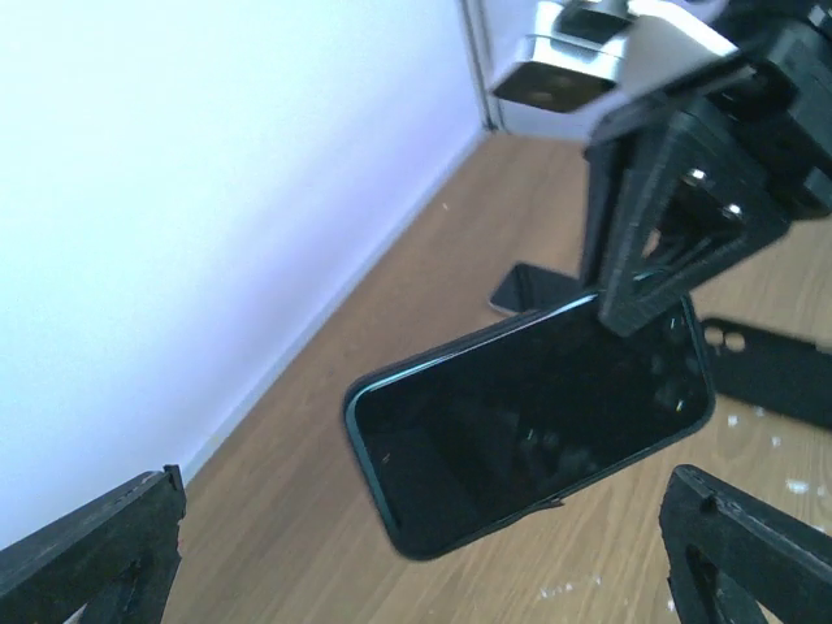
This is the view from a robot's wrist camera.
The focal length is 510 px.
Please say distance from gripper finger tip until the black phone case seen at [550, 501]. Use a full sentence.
The Euclidean distance from the gripper fingertips to the black phone case seen at [550, 501] is 12.7 centimetres.

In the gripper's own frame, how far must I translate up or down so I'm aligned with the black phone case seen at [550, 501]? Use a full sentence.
For the arm to point straight at the black phone case seen at [550, 501], its up/down shift in the gripper's own frame is 8.2 centimetres down.

